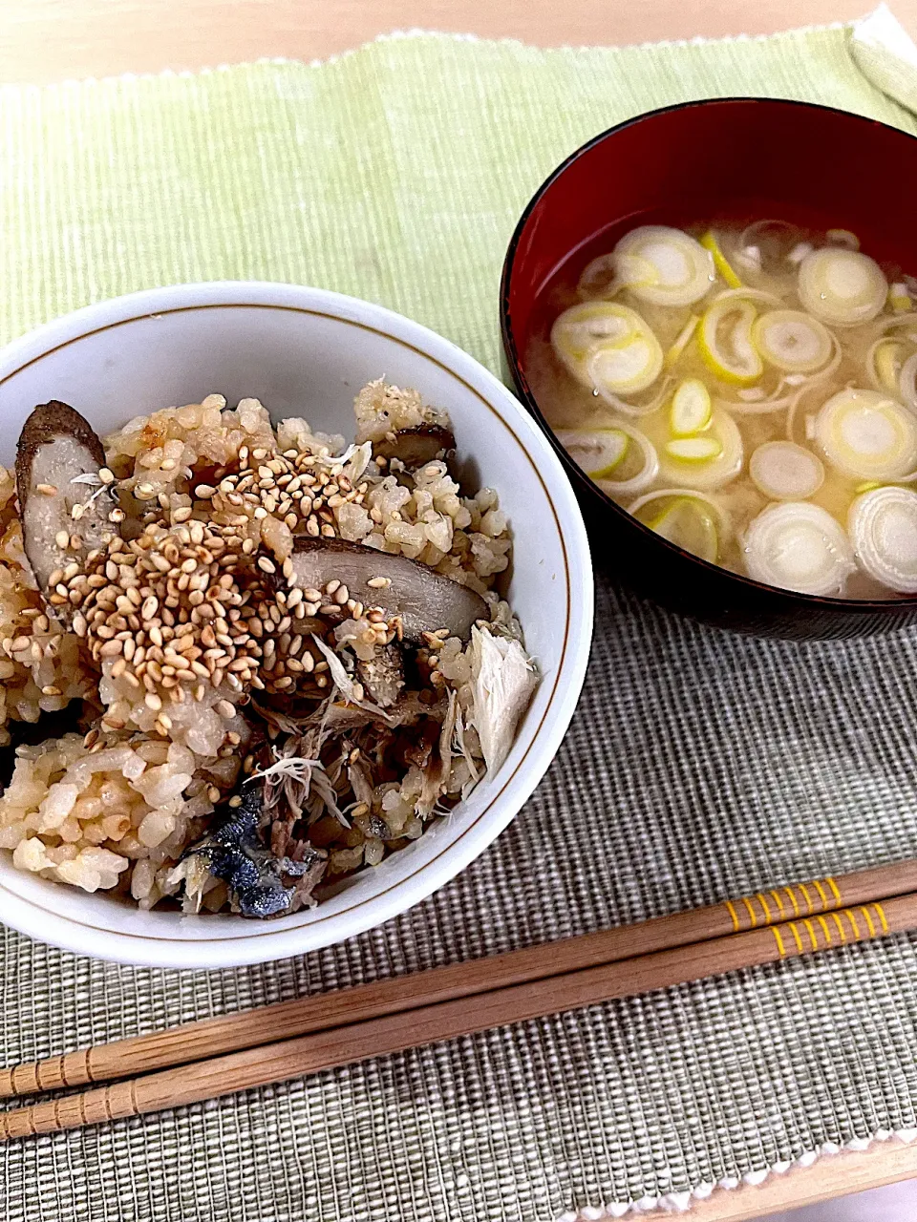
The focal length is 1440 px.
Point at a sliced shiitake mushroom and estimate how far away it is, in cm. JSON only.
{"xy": [60, 488], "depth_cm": 24.5}
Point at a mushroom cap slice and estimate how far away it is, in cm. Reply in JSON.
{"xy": [400, 592], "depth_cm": 25.0}
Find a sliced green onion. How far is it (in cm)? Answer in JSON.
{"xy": [799, 549], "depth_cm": 29.3}
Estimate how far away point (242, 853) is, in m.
0.238
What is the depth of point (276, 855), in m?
0.239
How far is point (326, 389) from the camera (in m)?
0.280
